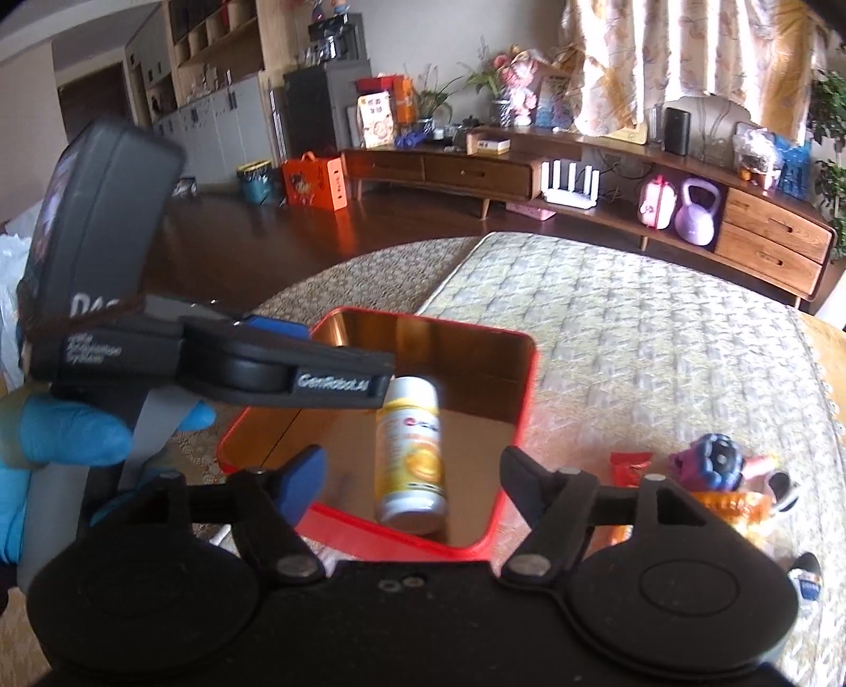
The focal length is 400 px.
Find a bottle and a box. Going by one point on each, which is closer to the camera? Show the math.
Bottle: pixel (410, 468), depth ≈ 22.9 cm
Box: pixel (312, 179), depth ≈ 213.9 cm
Depths: 22.9 < 213.9
Closer to the camera: bottle
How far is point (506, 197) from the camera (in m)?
1.69
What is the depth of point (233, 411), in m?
0.35
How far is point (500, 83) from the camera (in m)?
1.52
